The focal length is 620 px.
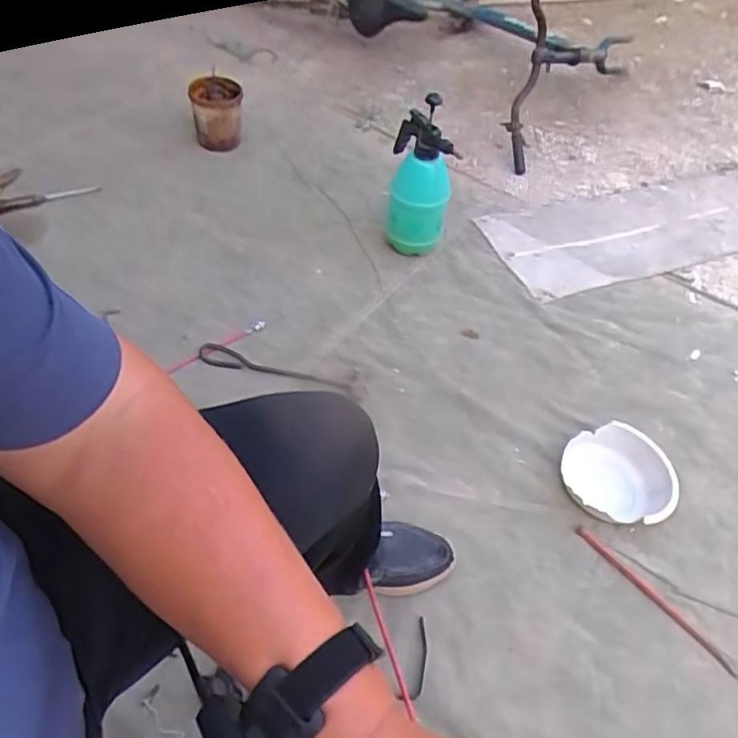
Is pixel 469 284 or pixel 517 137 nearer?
pixel 469 284

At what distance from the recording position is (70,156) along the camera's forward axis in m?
1.382

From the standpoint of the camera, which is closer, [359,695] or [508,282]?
[359,695]

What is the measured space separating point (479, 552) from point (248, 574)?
2.246 feet

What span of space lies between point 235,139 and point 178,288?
1.479ft

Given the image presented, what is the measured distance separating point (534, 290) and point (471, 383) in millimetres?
290

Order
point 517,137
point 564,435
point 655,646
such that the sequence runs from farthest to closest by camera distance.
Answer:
1. point 517,137
2. point 564,435
3. point 655,646

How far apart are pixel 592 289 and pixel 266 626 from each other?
115.8 cm

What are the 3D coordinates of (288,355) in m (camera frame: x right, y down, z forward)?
(-0.149, -0.024, 1.142)

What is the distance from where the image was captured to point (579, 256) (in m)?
1.363

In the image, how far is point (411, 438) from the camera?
1048 millimetres

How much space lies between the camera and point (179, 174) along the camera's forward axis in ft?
4.651

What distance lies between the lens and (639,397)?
113.4 centimetres

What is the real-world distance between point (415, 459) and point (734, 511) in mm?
528

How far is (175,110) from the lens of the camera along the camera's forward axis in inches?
58.53

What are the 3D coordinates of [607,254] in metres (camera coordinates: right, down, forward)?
(0.529, -0.253, 1.365)

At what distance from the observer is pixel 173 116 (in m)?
1.491

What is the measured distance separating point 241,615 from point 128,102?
150.6cm

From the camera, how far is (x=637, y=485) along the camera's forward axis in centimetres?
97.7

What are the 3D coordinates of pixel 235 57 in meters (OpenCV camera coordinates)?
(-0.398, -0.932, 1.841)

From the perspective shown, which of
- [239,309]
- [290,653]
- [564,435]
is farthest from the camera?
[239,309]

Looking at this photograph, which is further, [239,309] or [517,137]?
[517,137]

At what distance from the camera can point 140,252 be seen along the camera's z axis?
4.156 ft
